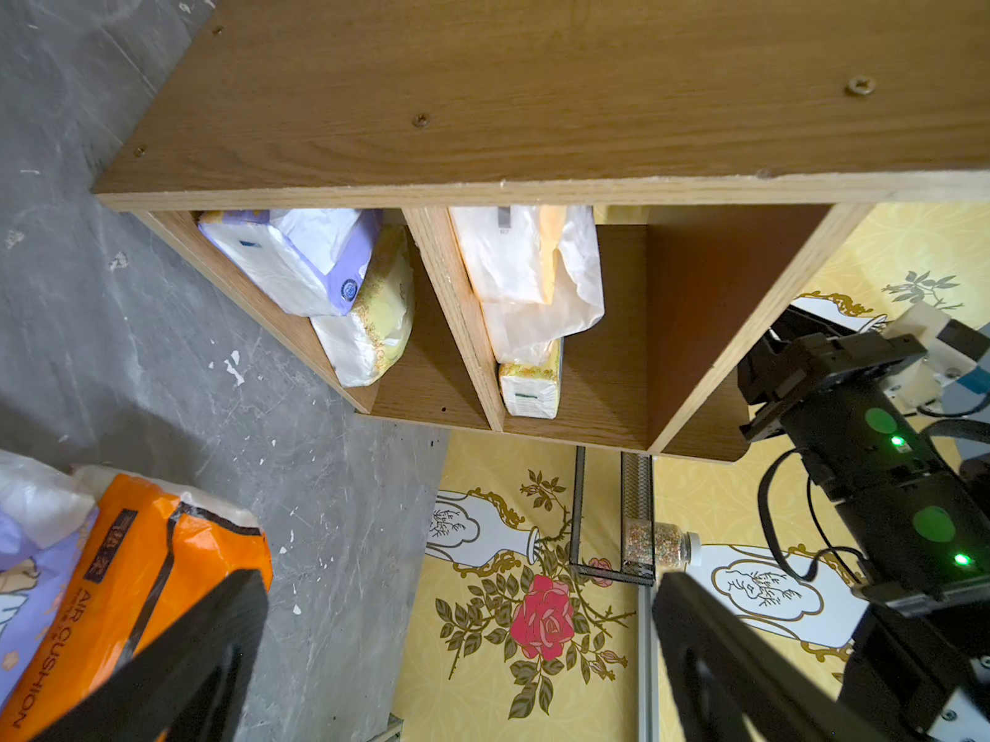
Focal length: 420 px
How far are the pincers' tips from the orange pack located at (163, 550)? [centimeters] Estimated at 15.6 cm.
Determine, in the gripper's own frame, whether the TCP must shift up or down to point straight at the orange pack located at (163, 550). Shift down.
